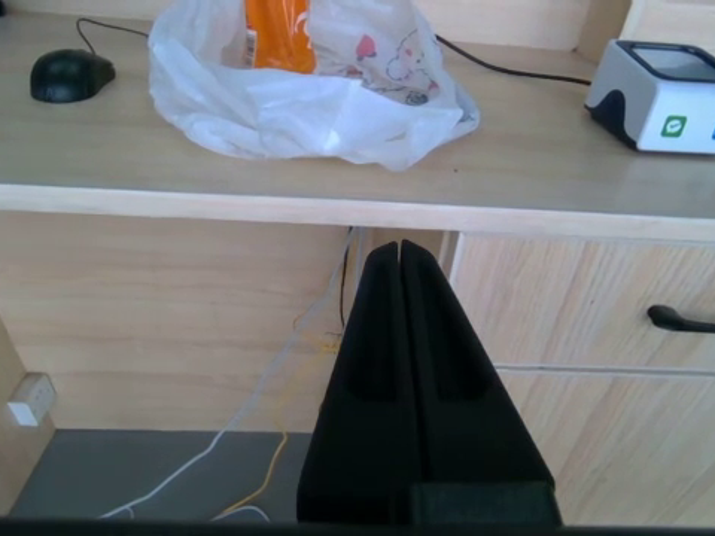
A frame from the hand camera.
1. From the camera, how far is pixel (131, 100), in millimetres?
428 millimetres, roughly.
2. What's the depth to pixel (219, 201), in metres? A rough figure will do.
That's 0.30 metres.
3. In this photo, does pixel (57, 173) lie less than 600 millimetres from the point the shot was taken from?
Yes
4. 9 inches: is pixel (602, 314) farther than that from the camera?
Yes
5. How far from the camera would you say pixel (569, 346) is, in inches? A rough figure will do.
Looks like 16 inches.
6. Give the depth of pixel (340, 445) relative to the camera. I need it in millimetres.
67 millimetres or so.
